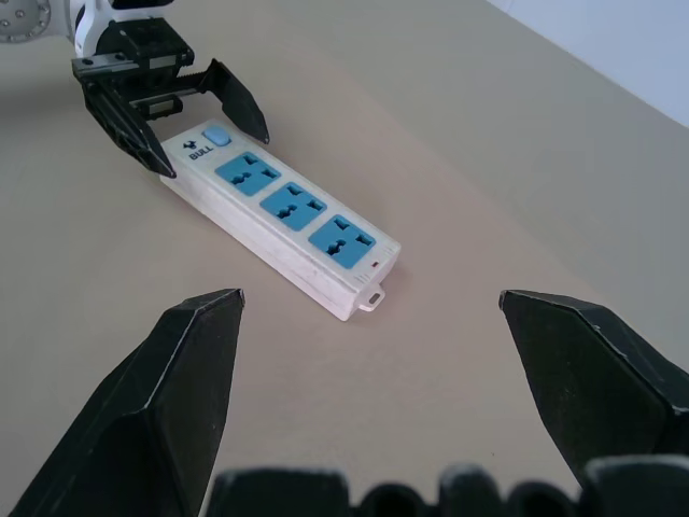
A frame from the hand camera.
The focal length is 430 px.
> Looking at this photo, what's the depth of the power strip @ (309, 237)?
approximately 27 centimeters
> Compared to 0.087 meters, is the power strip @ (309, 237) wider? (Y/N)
N
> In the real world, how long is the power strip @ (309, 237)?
approximately 18 centimeters
